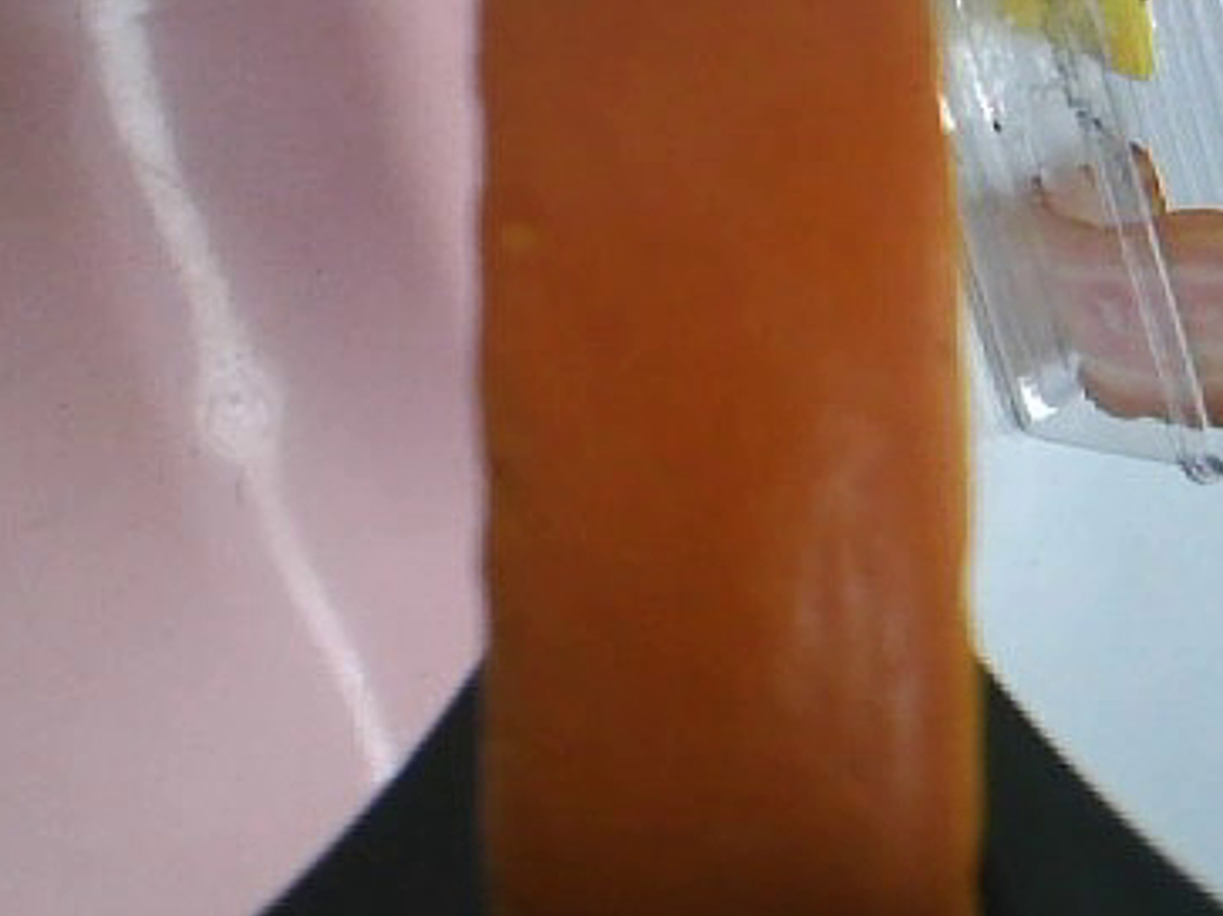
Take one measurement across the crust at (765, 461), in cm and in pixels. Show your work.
True span ≈ 2.0 cm
Endpoints: (486, 461), (968, 461)
Apparent span = 968 - 486 = 482 px
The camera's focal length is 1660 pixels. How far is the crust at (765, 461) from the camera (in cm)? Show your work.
Distance = focal length * true span / apparent span = 1660 * 2.0 / 482 = 6.9 cm
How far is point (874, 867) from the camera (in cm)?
6.7
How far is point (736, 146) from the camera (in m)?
0.067
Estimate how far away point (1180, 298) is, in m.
0.315
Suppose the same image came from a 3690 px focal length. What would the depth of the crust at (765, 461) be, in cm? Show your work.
Distance = focal length * true span / apparent span = 3690 * 2.0 / 482 = 15.3 cm
